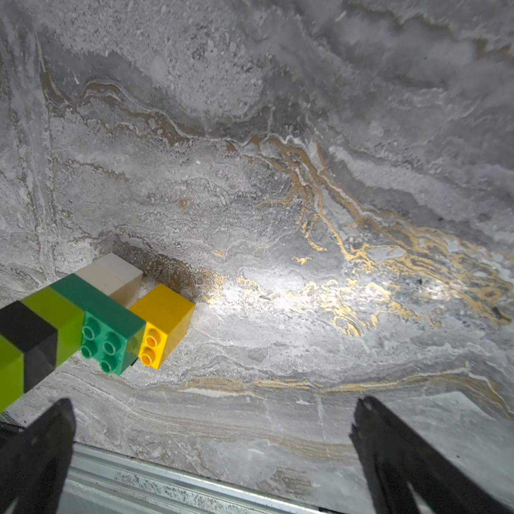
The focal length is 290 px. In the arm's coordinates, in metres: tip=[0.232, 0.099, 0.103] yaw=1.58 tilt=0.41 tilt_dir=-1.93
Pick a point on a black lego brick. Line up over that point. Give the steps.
Black lego brick: pixel (25, 329)
Where the gripper would land: (281, 289)
Gap right in the picture ≈ -0.118 m
Gap up in the picture ≈ -0.007 m
Picture right, in the arm's axes = (cos(yaw), sin(yaw)) = (cos(1.58), sin(1.58)) = (-0.009, 1.000)
Picture up, in the arm's axes = (-sin(yaw), cos(yaw)) = (-1.000, -0.009)
Move = gap right × picture right + gap up × picture up = -0.118 × (-0.009, 1.000) + (-0.007) × (-1.000, -0.009) = (0.008, -0.118) m
Goal = tip + move = (0.232, 0.099) + (0.008, -0.118) = (0.240, -0.019) m
Length of the move = √(0.008² + (-0.118)²) = 0.118 m
Lined up before moving (within 0.02 m)? 0.118 ≥ 0.02, so no
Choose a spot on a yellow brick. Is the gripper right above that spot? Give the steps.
Yellow brick: pixel (165, 309)
Where the gripper would land: (281, 289)
Gap right in the picture ≈ -0.074 m
Gap up in the picture ≈ -0.019 m
Picture right, in the arm's axes = (cos(yaw), sin(yaw)) = (cos(1.58), sin(1.58)) = (-0.009, 1.000)
Picture up, in the arm's axes = (-sin(yaw), cos(yaw)) = (-1.000, -0.009)
Move = gap right × picture right + gap up × picture up = -0.074 × (-0.009, 1.000) + (-0.019) × (-1.000, -0.009) = (0.020, -0.074) m
Goal = tip + move = (0.232, 0.099) + (0.020, -0.074) = (0.252, 0.025) m
Length of the move = √(0.020² + (-0.074)²) = 0.077 m
Lined up (within 0.02 m)? 0.077 ≥ 0.02, so no
